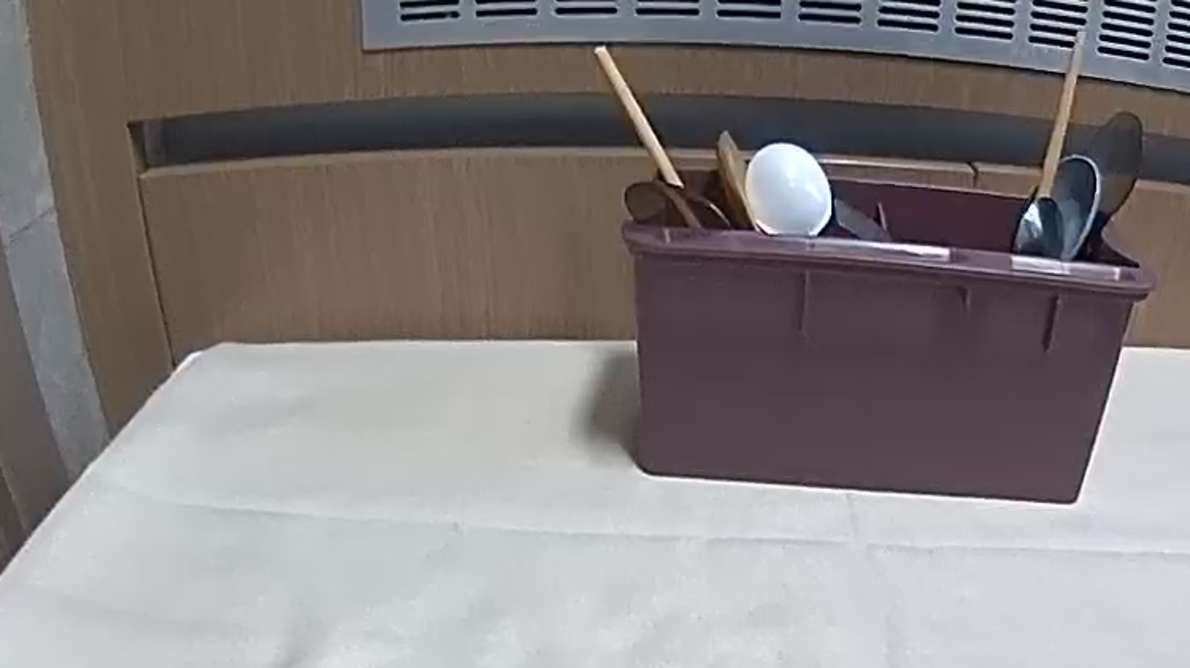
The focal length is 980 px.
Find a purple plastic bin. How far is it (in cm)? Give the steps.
Position in the image: (954, 359)
Edge pixels: (637, 320), (1117, 352)
Span in pixels = sqrt((1117 - 637)**2 + (352 - 320)**2) = 481 px
True span ~ 17.9 cm
Depth = focal length * true span / span in pixels = 980 * 17.9 / 481 = 36.5 cm
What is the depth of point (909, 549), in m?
0.355
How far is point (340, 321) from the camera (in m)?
0.495
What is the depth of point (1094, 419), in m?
0.364
